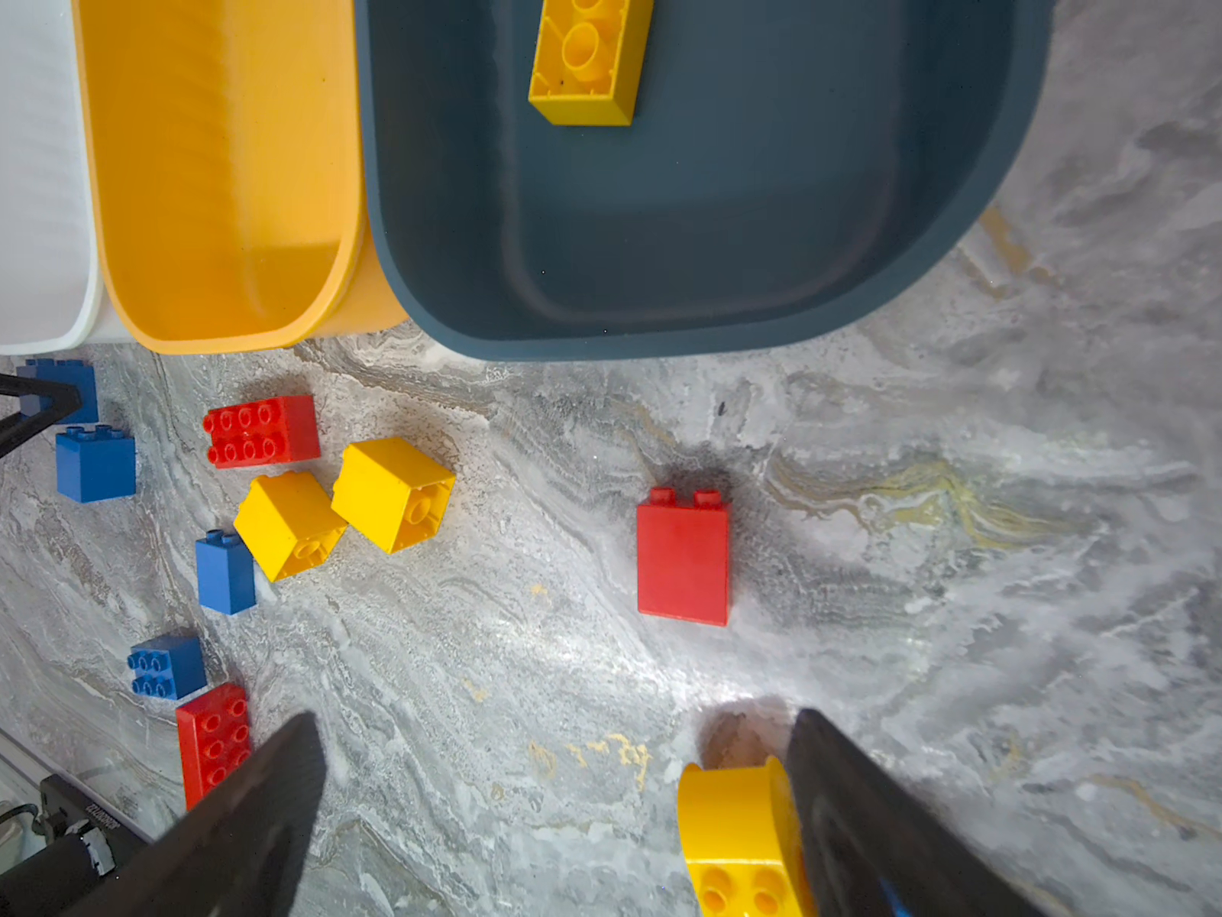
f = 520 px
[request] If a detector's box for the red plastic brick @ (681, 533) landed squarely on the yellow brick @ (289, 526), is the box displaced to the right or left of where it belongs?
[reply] Left
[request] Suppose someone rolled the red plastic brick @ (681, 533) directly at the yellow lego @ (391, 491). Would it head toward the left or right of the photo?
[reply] Left
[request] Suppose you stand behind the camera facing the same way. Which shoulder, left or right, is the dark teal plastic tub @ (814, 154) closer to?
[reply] Right
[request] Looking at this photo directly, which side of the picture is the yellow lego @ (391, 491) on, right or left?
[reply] Left
